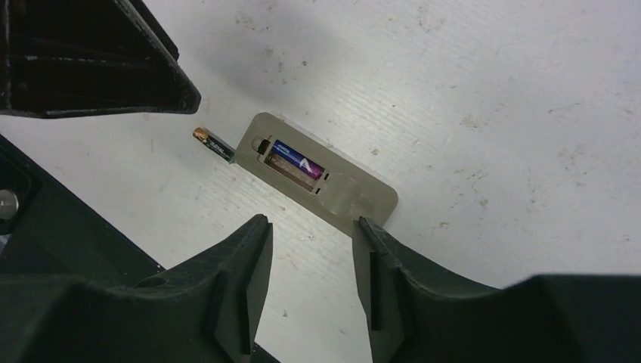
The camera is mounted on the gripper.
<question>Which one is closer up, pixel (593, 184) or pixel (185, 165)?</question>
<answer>pixel (593, 184)</answer>
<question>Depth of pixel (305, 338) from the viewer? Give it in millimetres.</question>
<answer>277 mm</answer>
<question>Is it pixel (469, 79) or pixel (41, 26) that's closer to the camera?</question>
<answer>pixel (41, 26)</answer>
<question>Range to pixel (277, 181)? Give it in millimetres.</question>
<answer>260 mm</answer>
